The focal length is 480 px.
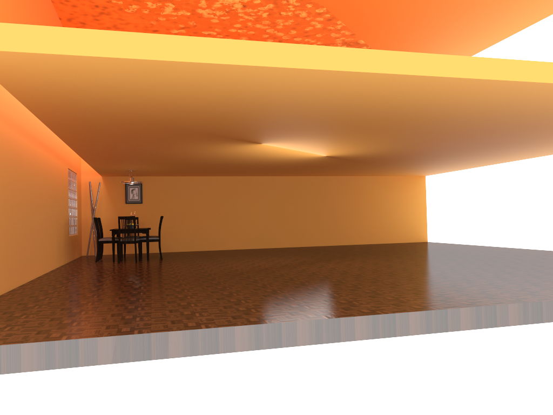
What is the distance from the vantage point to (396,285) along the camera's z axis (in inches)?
187

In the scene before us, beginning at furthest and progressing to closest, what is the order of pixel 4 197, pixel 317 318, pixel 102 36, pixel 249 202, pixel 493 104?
pixel 249 202 → pixel 4 197 → pixel 493 104 → pixel 317 318 → pixel 102 36

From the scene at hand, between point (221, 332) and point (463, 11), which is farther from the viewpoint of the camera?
point (463, 11)

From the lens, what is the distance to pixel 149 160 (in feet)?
26.0

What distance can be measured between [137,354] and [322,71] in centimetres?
223

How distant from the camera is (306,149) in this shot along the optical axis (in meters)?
7.18

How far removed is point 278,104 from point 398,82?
3.59 feet

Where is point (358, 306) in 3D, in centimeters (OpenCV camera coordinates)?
(63, 76, 371)

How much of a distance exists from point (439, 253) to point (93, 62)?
719 cm

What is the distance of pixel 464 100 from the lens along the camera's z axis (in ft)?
14.1

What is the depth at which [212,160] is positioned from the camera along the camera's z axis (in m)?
8.20

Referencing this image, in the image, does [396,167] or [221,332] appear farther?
[396,167]

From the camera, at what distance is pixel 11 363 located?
278cm

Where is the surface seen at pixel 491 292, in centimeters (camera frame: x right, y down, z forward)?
(190, 75, 422)

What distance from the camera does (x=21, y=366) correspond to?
279 centimetres

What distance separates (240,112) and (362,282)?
7.05 ft

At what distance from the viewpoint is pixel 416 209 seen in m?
12.4

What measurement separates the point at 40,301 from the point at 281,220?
7548 millimetres

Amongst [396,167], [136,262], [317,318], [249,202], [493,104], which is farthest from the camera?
[249,202]

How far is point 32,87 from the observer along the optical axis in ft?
11.7

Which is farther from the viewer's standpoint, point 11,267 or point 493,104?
point 11,267

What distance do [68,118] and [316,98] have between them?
2.41 metres

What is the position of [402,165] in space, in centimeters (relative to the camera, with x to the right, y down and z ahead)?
(256, -85, 975)
